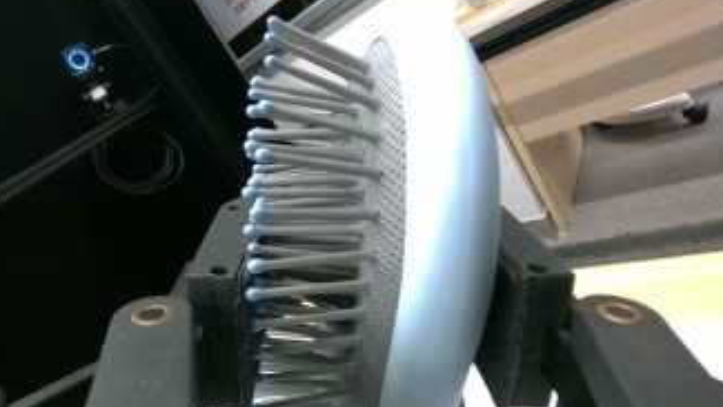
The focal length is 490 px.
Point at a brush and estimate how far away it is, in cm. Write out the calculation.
Location: (372, 187)
Endpoints: (248, 243), (497, 243)
Apparent size = 497 - 248 = 249 px
True size ≈ 4.1 cm
Depth = focal length · true size / apparent size = 490 · 4.1 / 249 = 8.1 cm
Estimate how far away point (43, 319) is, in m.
1.253
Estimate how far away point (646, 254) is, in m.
1.242
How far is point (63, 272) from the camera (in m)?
1.303
